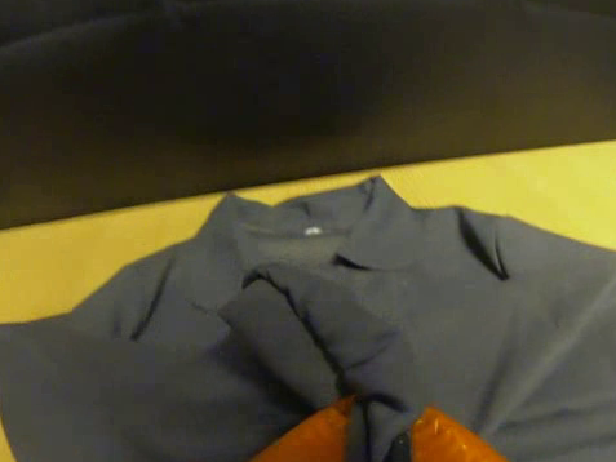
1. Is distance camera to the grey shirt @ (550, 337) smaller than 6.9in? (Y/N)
N
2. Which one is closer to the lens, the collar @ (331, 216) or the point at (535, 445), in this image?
The point at (535, 445)
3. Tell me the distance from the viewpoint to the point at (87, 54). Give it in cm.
Around 32.4cm
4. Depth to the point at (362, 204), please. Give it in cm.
Around 39.7cm
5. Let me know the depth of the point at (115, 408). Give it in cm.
Around 22.3cm
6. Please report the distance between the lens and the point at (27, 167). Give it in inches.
Around 15.9in
